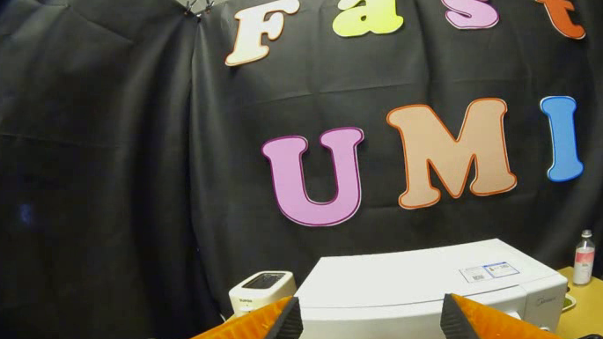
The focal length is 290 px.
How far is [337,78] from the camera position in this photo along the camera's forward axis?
79.0 centimetres

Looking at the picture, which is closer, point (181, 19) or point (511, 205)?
point (511, 205)

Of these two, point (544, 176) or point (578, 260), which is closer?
point (578, 260)

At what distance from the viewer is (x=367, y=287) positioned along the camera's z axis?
1.275 feet

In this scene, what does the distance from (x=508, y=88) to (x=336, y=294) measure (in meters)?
0.799

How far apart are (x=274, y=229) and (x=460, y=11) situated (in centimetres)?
100.5

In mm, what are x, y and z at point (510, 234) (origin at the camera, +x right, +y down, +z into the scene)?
(591, 219, 629)

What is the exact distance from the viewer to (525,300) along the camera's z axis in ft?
0.778

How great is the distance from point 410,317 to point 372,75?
2.343 feet

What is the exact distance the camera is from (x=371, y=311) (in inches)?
12.18

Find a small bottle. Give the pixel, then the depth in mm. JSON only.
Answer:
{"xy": [584, 259], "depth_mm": 406}

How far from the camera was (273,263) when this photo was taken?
0.821 meters

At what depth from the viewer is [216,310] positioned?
2.820 feet

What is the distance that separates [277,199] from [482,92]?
0.705m

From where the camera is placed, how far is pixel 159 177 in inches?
31.94

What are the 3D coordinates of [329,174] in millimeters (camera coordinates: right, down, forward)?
(78, 17, 783)

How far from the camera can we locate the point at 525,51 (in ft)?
2.062

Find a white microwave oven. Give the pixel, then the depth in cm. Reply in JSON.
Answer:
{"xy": [413, 320], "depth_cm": 27.9}
